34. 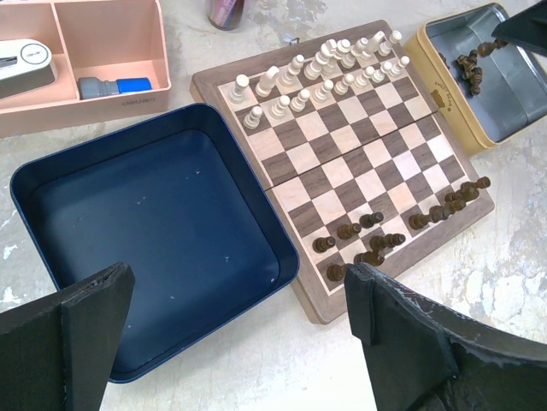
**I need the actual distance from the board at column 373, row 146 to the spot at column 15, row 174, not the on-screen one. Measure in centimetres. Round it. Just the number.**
35

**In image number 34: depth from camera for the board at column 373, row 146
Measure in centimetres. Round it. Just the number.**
43

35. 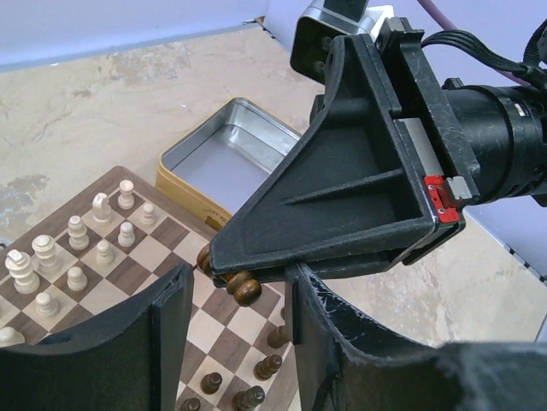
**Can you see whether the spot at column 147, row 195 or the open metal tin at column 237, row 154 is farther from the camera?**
open metal tin at column 237, row 154

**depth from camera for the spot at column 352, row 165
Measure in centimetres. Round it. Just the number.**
15

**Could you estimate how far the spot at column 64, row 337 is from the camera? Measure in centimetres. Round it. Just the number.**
7

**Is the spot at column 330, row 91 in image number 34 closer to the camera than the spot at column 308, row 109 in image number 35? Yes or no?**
yes

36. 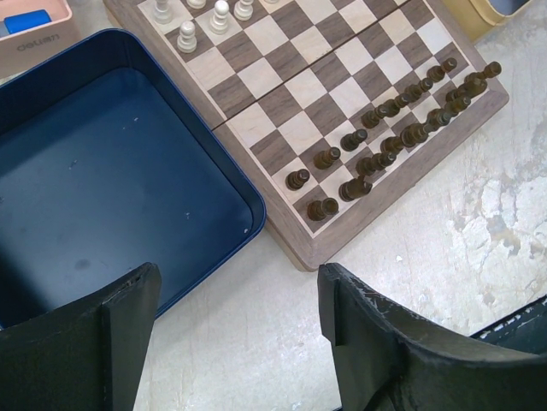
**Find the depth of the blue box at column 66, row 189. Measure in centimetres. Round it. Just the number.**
29

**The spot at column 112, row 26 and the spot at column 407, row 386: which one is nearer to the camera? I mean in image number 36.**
spot at column 407, row 386

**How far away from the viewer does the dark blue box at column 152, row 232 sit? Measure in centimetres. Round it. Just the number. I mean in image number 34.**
34

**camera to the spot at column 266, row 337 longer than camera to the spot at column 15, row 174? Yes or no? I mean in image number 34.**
yes

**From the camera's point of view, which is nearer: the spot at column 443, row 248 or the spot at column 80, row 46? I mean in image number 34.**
spot at column 80, row 46

